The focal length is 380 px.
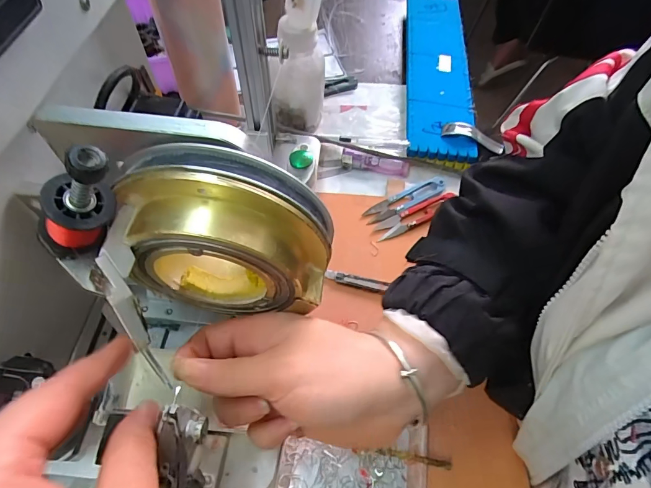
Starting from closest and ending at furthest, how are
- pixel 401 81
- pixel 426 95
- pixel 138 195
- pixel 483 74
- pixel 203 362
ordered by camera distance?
pixel 138 195
pixel 203 362
pixel 426 95
pixel 401 81
pixel 483 74

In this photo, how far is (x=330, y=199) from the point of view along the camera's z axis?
41.9 cm

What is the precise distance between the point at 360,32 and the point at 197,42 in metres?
0.301

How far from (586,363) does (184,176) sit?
0.208 metres

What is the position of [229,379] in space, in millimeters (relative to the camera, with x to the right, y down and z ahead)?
(-51, 72, 202)

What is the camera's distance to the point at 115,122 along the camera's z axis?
6.91 inches

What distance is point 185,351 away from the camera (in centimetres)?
22.0

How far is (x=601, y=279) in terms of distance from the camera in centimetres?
16.2

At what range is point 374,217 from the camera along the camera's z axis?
1.324ft

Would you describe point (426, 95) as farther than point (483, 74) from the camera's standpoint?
No

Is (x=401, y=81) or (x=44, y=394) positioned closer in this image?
(x=44, y=394)

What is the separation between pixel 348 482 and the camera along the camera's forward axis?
0.278m

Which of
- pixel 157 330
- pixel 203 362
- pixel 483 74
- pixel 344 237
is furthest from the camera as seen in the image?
pixel 483 74

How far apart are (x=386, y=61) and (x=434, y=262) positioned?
40.4 cm

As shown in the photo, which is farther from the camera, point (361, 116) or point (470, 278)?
point (361, 116)

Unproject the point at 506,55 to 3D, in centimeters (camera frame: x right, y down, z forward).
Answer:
(67.0, -70.0, 140.4)

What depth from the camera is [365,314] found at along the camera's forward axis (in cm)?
35.0

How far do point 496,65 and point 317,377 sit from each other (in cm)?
158.8

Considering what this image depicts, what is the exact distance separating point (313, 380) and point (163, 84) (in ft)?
1.398

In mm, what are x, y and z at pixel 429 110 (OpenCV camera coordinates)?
(127, -162, 460)

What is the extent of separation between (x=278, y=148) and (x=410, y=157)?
0.151 metres

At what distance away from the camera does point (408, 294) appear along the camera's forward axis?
0.228 metres

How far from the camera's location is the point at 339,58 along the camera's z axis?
532 mm
